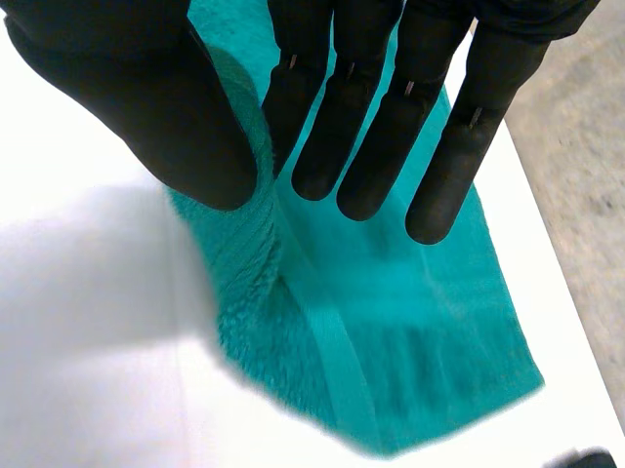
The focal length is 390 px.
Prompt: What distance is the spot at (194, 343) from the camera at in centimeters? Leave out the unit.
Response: 15.3

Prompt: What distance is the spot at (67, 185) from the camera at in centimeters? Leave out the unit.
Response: 14.2

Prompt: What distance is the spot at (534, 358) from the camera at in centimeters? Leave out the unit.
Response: 35.8

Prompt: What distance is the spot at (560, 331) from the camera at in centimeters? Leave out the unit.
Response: 43.3

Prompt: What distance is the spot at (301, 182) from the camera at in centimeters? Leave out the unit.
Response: 13.6

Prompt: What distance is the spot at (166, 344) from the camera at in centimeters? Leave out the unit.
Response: 14.5

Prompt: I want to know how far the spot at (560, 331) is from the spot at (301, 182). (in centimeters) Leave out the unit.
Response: 43.4

